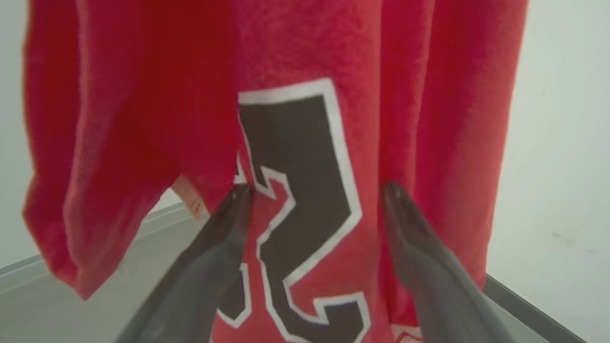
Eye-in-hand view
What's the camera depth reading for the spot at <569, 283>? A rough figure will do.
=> That's 495 mm.
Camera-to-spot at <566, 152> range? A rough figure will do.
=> 454 mm.
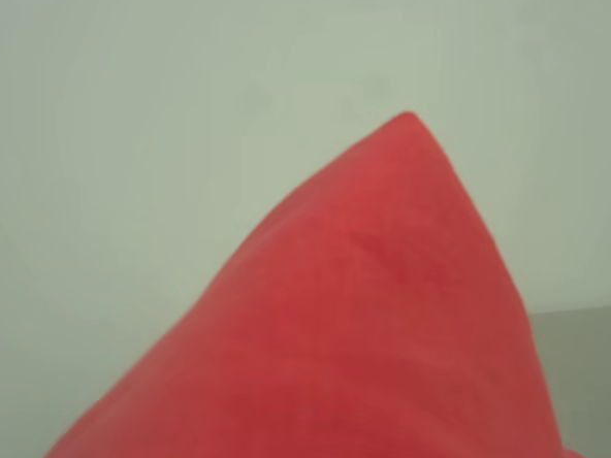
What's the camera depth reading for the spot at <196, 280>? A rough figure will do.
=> That's 583 mm.
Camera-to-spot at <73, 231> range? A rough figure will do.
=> 549 mm.
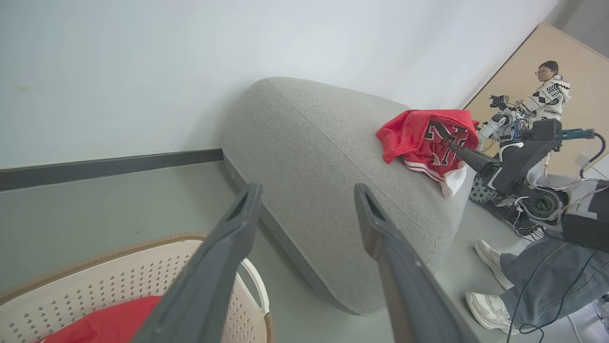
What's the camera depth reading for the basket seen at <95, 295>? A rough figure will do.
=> That's 296 mm.
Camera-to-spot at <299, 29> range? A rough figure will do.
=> 546 mm.
